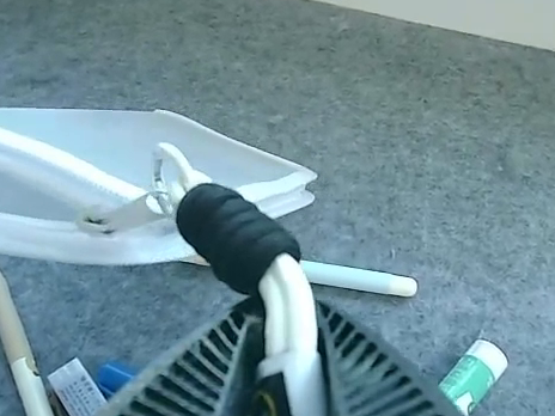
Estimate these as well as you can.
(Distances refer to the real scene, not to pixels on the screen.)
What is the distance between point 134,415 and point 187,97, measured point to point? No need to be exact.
0.36 m

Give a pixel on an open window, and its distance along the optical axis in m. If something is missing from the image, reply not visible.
not visible

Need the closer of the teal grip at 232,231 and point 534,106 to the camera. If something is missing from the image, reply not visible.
not visible

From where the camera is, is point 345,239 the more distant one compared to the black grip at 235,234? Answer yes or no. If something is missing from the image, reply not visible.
yes

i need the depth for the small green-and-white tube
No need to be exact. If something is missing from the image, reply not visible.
0.26 m

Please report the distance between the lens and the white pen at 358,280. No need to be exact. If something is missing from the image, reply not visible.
0.31 m

